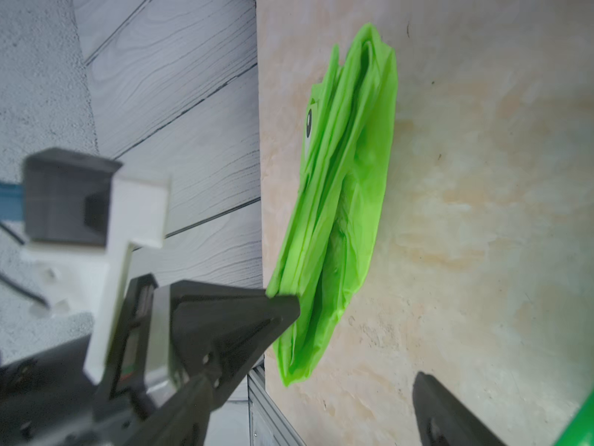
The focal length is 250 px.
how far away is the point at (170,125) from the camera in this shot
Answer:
roughly 44.3 centimetres
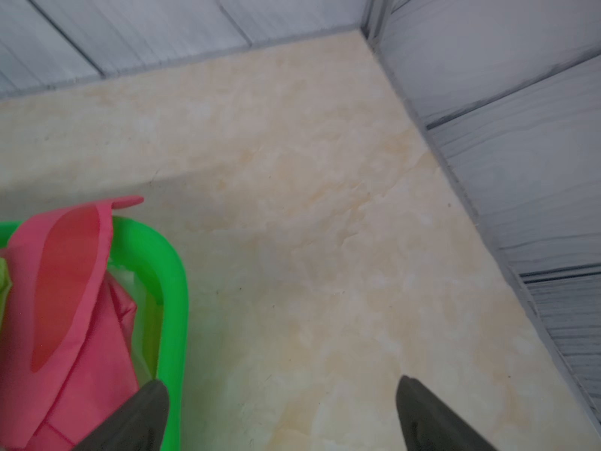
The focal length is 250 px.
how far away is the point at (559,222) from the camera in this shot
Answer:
roughly 27.7 centimetres
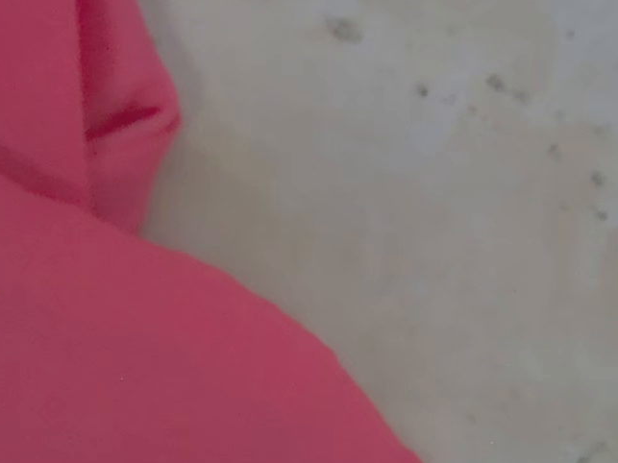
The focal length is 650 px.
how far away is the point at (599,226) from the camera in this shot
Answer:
roughly 11.6 centimetres
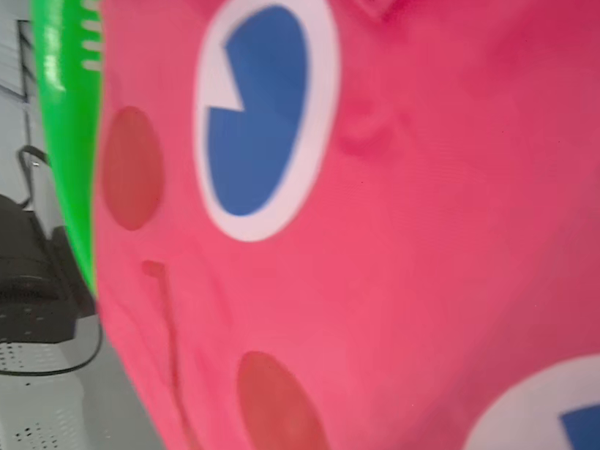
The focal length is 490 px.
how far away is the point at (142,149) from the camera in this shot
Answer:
roughly 14.3 centimetres
